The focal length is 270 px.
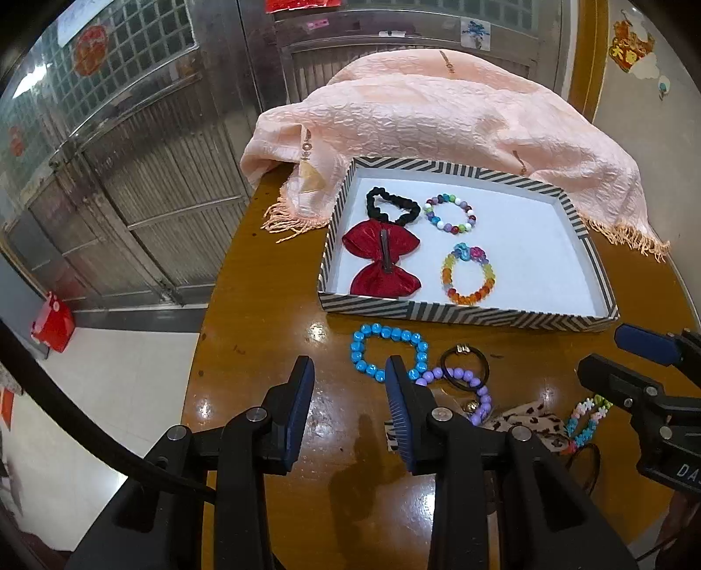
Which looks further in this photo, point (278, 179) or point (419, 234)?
point (278, 179)

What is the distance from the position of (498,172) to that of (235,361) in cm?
40.4

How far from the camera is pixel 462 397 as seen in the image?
20.0 cm

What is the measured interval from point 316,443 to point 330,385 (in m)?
0.052

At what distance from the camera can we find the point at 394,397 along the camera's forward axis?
0.100 metres

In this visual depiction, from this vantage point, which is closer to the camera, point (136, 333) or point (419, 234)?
point (419, 234)

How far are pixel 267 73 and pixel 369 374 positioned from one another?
0.668 metres

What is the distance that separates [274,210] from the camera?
1.150 feet

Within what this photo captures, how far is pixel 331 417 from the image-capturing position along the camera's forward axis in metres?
0.203

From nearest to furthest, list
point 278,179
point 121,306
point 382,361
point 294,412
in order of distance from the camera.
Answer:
1. point 294,412
2. point 382,361
3. point 278,179
4. point 121,306

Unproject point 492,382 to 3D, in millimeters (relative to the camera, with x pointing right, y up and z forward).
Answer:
(124, -77, 203)

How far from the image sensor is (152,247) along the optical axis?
93.1cm

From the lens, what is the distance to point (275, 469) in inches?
2.54

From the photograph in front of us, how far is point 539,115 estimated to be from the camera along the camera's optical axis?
0.965 feet

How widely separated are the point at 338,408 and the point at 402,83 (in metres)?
0.488

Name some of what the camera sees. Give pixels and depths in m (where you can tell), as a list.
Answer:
- glossy wooden table (263,351): 0.240 m
- pale tiled floor (123,373)

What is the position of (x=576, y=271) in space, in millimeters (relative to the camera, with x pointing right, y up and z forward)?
(290, 29, 255)

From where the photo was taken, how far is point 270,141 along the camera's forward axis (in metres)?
0.312
